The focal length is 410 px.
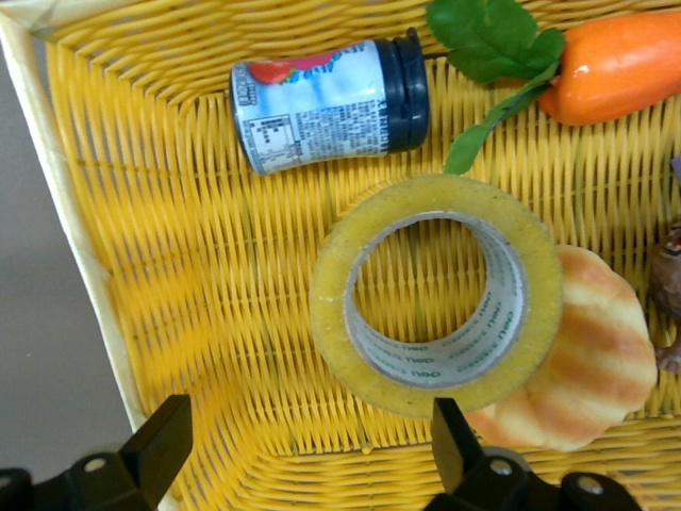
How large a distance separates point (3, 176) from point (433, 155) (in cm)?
23.8

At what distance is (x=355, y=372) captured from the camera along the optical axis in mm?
189

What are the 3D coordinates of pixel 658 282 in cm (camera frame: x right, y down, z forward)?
(15.6, 1.3, 20.2)

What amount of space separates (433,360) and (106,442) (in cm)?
21.5

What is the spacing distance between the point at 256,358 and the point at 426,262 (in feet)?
0.376

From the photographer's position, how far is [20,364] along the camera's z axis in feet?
0.829

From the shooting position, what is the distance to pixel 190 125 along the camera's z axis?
8.44 inches

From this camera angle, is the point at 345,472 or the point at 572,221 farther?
the point at 345,472

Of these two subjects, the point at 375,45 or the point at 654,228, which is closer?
the point at 375,45

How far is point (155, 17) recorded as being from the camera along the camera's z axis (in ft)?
0.521

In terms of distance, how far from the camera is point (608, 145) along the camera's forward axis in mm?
211

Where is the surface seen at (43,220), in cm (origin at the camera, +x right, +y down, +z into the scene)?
(-17.2, -2.1, 23.4)

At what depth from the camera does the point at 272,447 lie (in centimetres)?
25.6

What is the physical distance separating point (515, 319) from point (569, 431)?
0.077 metres

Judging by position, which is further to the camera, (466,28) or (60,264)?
(60,264)

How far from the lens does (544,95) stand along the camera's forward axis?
0.623ft

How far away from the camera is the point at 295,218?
22.8 centimetres
